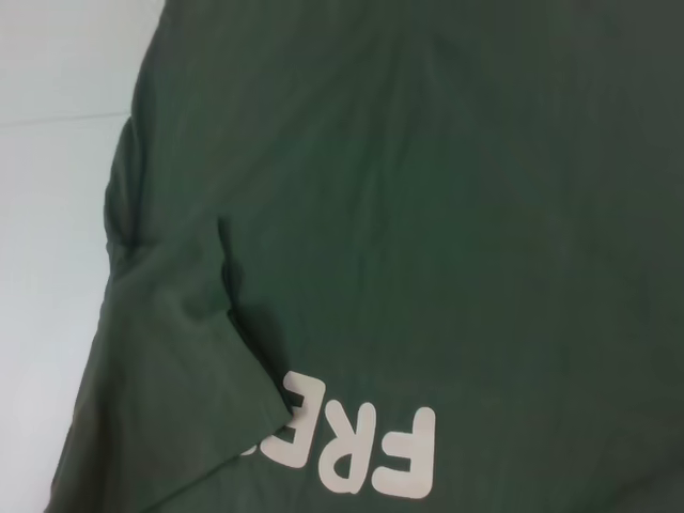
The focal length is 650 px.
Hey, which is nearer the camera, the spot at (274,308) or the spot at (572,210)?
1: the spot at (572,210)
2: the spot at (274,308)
1

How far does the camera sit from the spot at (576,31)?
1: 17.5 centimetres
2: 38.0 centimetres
2

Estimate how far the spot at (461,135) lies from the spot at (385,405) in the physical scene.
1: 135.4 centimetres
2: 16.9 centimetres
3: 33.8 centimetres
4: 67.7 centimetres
2

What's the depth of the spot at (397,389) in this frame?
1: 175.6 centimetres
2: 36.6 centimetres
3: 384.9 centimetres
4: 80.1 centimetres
2

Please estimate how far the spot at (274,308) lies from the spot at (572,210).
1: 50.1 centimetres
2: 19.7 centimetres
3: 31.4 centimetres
2

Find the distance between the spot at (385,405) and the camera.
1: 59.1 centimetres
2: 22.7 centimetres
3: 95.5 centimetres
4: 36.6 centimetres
4

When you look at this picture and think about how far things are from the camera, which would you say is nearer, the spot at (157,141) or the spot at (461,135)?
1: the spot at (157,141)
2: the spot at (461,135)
2

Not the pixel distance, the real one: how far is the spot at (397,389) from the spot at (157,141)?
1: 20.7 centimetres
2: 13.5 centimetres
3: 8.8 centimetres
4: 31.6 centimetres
4

